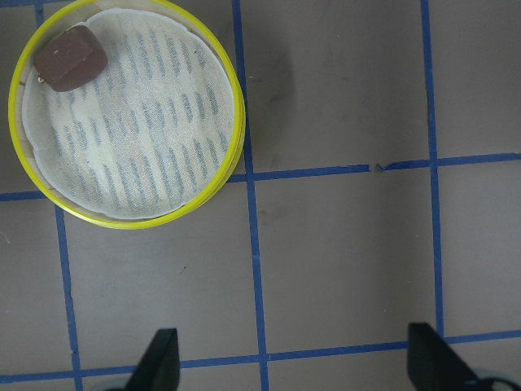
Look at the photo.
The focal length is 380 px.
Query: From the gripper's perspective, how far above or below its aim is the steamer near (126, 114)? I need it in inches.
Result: Offset is 4.8 in up.
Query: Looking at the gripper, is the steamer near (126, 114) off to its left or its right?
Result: Left, judging by the image.
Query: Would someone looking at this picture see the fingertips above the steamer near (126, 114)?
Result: No.
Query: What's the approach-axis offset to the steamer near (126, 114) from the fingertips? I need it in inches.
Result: Looks like 10.1 in.
